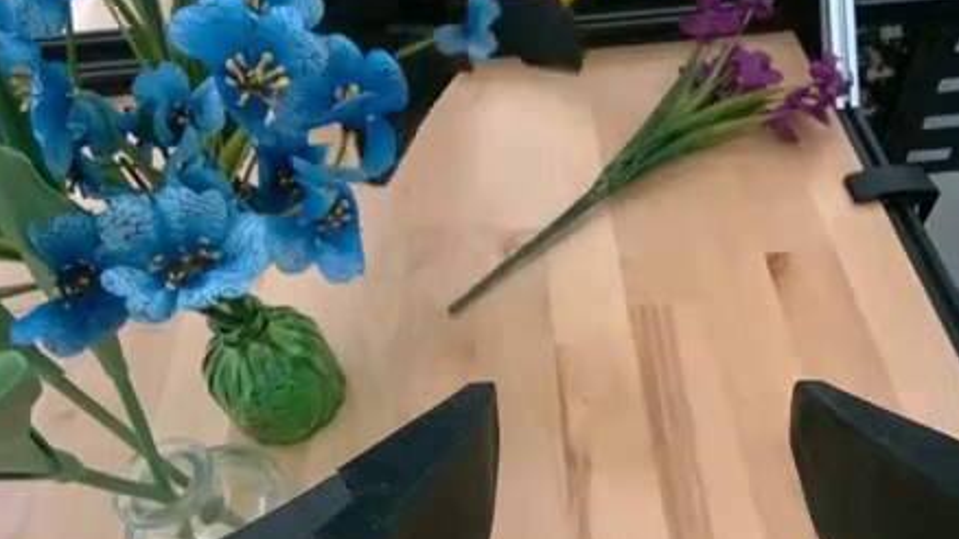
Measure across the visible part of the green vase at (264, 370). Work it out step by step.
True size ≈ 5.9 cm
Opposite edges: (216, 398), (320, 338)
Size in the image = √((320 − 216)² + (398 − 338)²) = 120 px
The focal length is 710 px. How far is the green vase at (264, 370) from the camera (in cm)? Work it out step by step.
Depth = focal length × true size / size in the image = 710 × 5.9 / 120 = 34.9 cm
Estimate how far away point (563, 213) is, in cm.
49.2
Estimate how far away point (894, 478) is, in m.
0.077
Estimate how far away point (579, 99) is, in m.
0.568
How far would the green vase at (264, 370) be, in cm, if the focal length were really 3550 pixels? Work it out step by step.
Depth = focal length × true size / size in the image = 3550 × 5.9 / 120 = 174.5 cm
